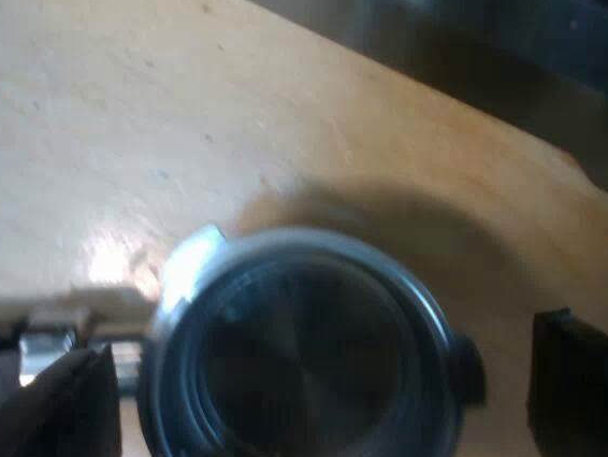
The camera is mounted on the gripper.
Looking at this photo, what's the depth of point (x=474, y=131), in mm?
153
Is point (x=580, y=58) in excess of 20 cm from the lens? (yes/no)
No
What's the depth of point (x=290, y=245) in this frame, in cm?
12.5
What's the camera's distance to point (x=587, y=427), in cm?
8.6
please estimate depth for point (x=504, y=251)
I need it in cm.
15.5
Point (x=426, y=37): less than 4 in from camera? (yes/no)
No
